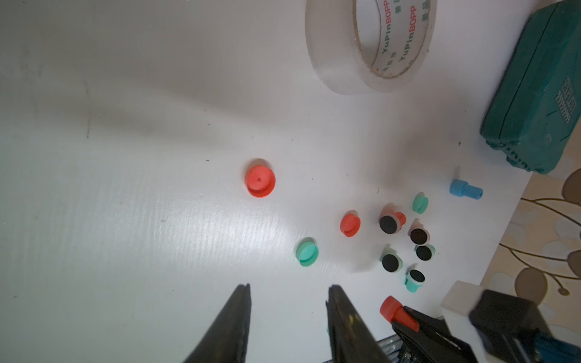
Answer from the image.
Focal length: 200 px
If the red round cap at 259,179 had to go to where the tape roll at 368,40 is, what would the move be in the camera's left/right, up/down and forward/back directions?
Right: 4.0in, up: 4.9in, forward: 0.6in.
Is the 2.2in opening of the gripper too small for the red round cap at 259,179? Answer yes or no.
No.
